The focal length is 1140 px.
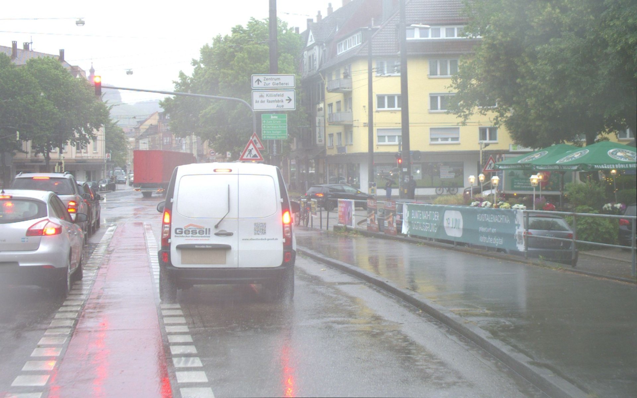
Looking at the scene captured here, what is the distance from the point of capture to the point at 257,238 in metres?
13.9

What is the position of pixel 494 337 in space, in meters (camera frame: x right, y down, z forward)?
(1.66, 1.32, 10.60)

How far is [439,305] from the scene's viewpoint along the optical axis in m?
13.2

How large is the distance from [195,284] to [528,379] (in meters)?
5.95

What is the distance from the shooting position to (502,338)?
34.9ft

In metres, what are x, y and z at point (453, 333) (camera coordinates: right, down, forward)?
(1.37, 1.38, 11.36)

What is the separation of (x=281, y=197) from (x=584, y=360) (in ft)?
18.5

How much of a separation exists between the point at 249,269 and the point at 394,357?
164 inches

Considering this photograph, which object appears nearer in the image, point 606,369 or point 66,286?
point 606,369

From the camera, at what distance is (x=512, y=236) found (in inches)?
788

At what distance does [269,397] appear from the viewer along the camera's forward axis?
45.2ft

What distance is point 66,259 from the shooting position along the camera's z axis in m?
14.8

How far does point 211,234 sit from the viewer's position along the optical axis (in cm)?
1385

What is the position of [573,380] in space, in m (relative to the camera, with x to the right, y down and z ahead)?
(1.86, 1.34, 8.23)

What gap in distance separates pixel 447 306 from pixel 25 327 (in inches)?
213

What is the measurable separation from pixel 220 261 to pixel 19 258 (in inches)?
105

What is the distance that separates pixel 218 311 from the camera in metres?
13.7

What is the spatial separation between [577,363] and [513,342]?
49.8 inches

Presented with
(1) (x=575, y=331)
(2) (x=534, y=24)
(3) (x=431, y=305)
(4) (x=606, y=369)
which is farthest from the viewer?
(2) (x=534, y=24)

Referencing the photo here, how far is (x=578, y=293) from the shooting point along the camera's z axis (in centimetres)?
1399

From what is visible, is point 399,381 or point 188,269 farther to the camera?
point 188,269

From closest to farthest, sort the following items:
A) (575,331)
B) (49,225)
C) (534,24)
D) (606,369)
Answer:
(606,369) → (575,331) → (49,225) → (534,24)

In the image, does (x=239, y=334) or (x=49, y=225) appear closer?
(x=239, y=334)
